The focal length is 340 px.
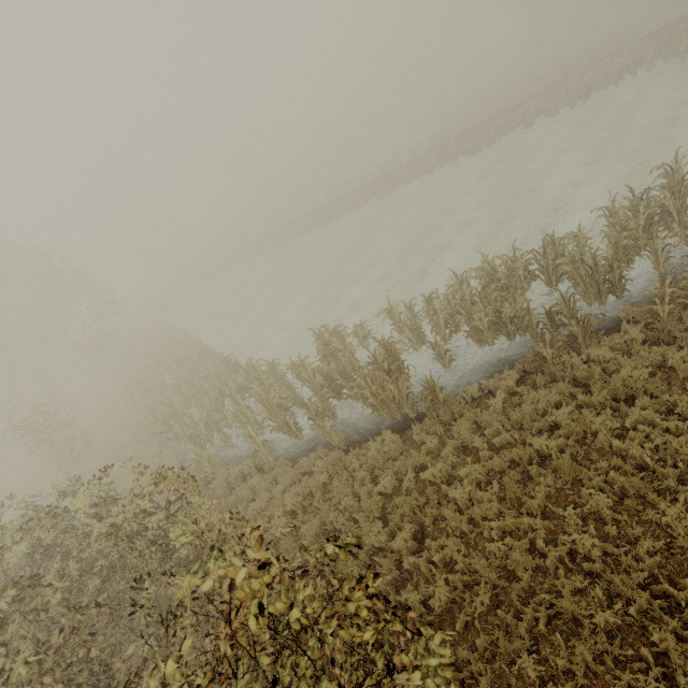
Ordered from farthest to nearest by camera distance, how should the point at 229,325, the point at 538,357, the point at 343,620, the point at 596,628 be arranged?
the point at 229,325 > the point at 538,357 > the point at 596,628 > the point at 343,620

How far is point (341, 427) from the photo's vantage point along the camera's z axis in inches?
434

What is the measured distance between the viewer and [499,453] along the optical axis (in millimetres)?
7652

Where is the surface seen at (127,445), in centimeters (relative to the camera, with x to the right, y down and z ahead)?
(-1080, 507, 1716)

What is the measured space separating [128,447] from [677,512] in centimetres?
1929

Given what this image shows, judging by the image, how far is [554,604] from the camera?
5355 mm

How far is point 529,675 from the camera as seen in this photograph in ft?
15.4

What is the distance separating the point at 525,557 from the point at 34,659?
743cm

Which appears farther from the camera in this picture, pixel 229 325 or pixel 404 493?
pixel 229 325

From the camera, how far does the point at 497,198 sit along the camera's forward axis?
20062 millimetres

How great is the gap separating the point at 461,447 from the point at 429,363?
368 cm

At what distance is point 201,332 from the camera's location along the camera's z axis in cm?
2919

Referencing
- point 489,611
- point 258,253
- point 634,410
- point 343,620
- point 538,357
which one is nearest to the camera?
point 343,620

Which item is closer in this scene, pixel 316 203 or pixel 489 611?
pixel 489 611

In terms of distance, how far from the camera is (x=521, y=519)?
616cm

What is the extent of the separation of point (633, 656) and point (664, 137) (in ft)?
67.2

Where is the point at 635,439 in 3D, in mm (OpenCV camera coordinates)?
(5369, 1750, 6328)

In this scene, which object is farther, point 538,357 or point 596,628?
point 538,357

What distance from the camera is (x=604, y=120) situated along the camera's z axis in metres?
20.3

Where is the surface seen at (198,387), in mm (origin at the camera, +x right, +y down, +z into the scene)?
(-6663, 1991, 15734)

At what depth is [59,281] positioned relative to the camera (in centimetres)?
2648
